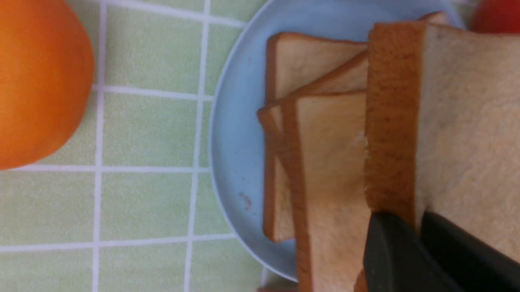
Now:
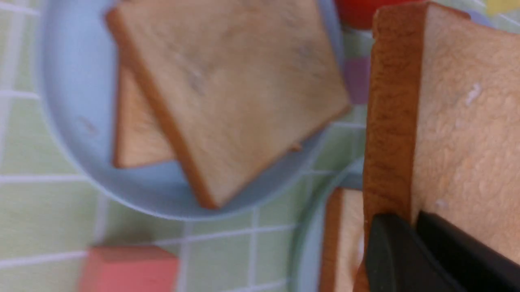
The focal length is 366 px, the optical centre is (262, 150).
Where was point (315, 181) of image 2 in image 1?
hidden
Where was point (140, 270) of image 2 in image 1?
out of view
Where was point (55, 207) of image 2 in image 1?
[219, 262]
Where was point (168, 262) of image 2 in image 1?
out of view
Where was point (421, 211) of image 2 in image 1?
on the gripper
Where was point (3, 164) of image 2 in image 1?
[186, 231]
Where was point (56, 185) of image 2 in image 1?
[220, 246]
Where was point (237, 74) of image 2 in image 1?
hidden
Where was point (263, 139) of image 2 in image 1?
hidden
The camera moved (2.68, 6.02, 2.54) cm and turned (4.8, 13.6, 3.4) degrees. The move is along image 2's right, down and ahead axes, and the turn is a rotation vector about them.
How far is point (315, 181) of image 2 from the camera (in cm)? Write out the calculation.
Same point in image 1: hidden, so can't triangulate
Depth by eye ≈ 27.5 cm
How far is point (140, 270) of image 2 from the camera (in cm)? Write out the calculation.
Same point in image 1: out of view, so can't triangulate
Depth by eye ≈ 16.4 cm
